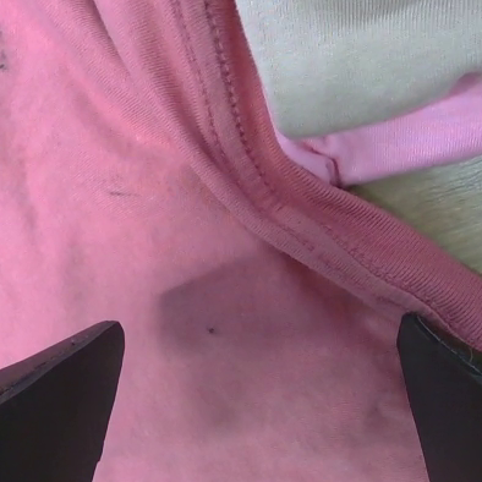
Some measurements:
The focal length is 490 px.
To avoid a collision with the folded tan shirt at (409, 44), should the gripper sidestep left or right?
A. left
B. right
A.
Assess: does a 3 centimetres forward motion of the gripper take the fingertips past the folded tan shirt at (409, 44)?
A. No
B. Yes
B.
